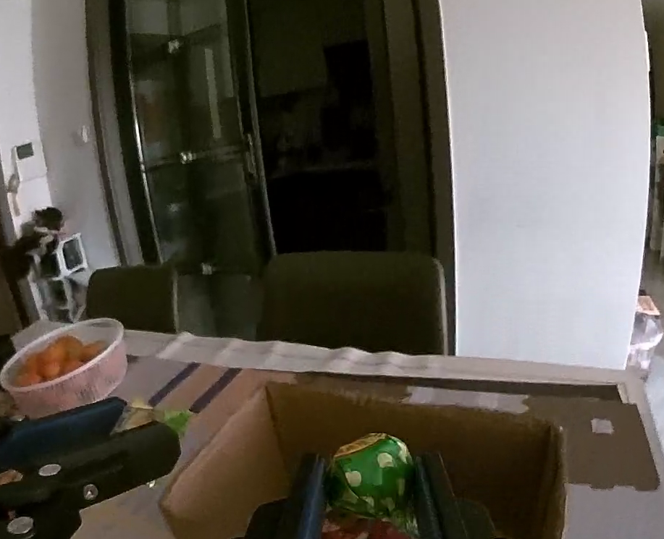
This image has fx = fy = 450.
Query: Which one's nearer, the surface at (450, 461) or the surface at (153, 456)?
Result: surface at (153, 456)
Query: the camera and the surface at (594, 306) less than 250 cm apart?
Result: Yes
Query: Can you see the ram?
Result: No
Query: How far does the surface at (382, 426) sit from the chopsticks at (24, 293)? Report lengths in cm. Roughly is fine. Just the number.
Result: Can't see any chopsticks
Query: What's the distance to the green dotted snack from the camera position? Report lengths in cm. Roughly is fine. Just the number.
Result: 11
